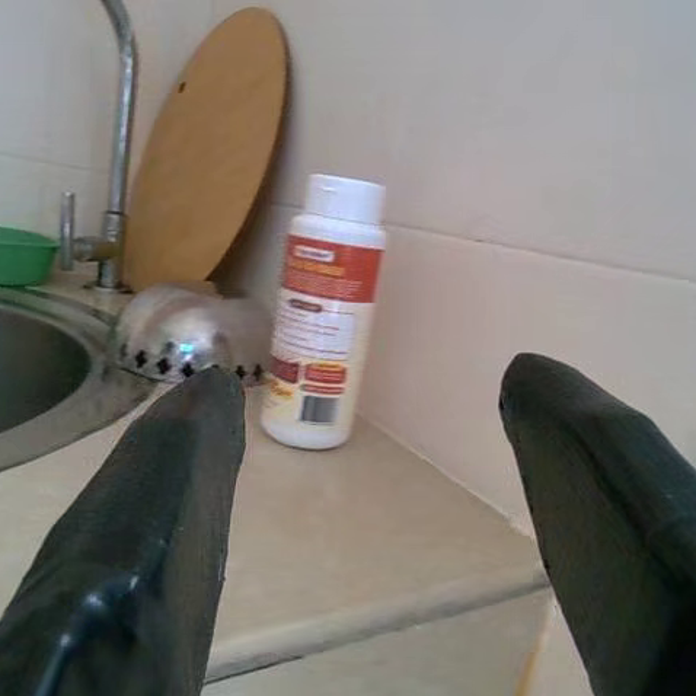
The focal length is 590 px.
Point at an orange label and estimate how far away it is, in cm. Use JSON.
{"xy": [328, 270], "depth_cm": 28.8}
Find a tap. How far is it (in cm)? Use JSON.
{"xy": [101, 248], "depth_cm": 58.7}
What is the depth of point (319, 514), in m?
0.25
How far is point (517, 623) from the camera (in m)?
0.23
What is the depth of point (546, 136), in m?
0.27
